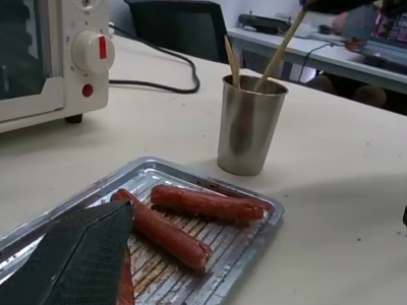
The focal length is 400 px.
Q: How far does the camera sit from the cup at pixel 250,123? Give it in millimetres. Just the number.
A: 375
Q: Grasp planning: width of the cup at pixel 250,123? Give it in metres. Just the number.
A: 0.053
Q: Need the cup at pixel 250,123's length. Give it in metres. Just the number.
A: 0.101
